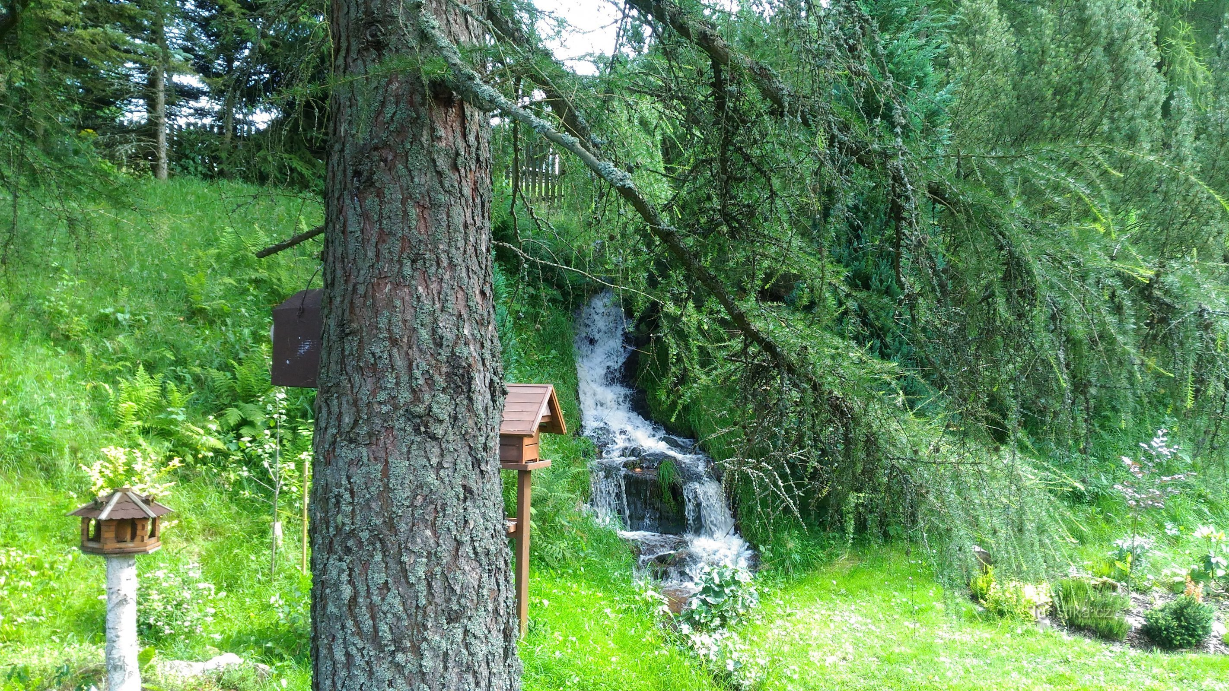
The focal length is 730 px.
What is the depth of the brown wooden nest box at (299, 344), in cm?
256.1
